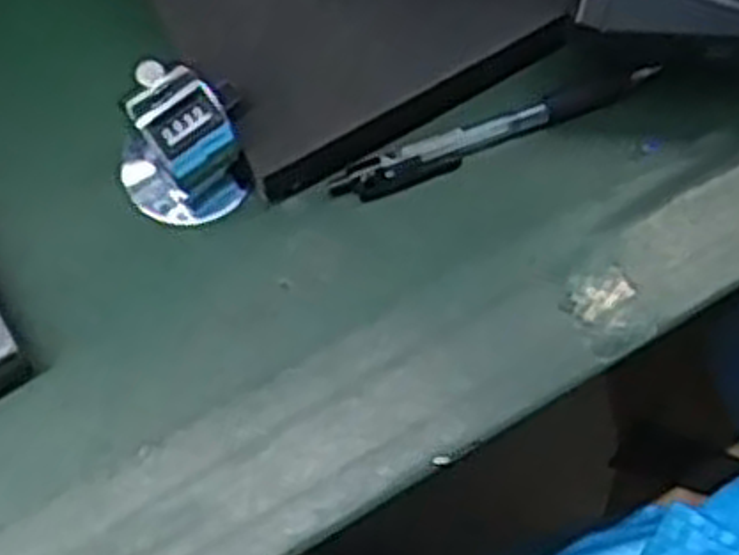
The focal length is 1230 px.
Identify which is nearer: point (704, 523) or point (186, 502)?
point (186, 502)

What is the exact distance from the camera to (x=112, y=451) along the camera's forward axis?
45.2 cm

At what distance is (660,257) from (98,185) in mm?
220

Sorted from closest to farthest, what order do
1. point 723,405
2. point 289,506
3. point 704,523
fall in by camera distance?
point 289,506, point 704,523, point 723,405

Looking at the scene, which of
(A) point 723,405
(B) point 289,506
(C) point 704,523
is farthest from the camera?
(A) point 723,405

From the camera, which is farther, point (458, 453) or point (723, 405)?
point (723, 405)

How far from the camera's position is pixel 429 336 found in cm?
46.2

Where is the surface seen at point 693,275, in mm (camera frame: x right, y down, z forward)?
(123, -1, 466)

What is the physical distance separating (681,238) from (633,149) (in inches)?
1.58

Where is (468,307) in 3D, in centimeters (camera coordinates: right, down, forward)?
(3.8, 1.1, 46.7)

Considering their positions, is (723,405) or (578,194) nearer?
(578,194)

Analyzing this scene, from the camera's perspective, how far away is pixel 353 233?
1.567 feet

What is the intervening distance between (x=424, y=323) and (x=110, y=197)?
5.23 inches

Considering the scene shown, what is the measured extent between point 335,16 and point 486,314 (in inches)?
5.10

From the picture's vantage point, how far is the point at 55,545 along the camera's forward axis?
44.3 centimetres

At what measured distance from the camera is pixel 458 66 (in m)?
0.474

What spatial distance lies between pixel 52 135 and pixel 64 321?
0.260 feet

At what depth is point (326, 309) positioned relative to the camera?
467 millimetres

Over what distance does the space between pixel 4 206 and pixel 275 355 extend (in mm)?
123

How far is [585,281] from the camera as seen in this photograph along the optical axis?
46.9 cm

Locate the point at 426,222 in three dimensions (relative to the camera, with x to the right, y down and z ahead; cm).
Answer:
(2.2, -2.1, 47.6)

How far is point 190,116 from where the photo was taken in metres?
0.443

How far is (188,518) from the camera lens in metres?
0.445
